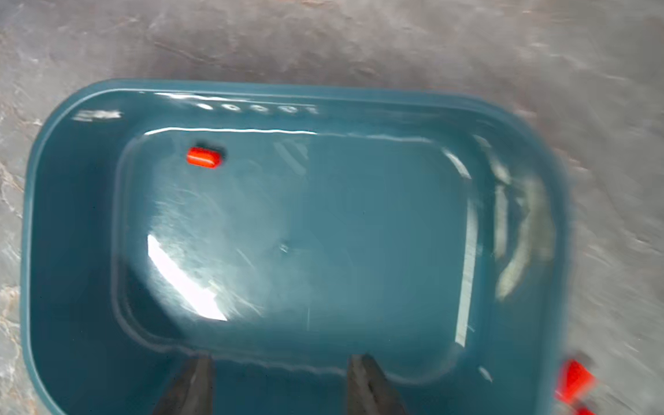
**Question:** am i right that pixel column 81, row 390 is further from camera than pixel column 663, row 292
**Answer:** No.

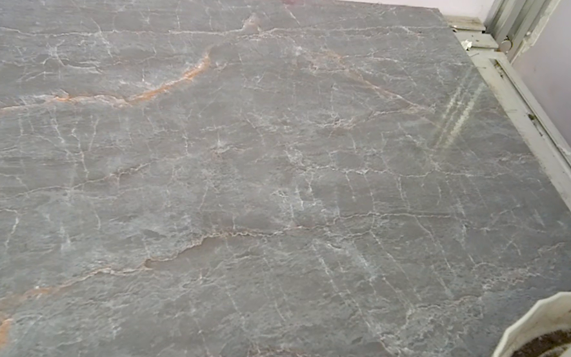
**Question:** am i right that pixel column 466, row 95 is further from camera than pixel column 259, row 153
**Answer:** Yes.

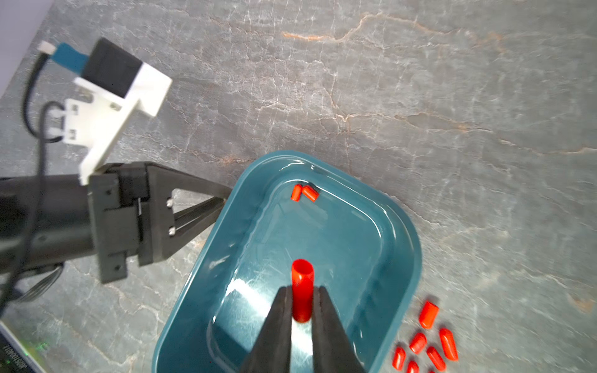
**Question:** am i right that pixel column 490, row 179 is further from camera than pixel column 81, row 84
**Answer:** Yes.

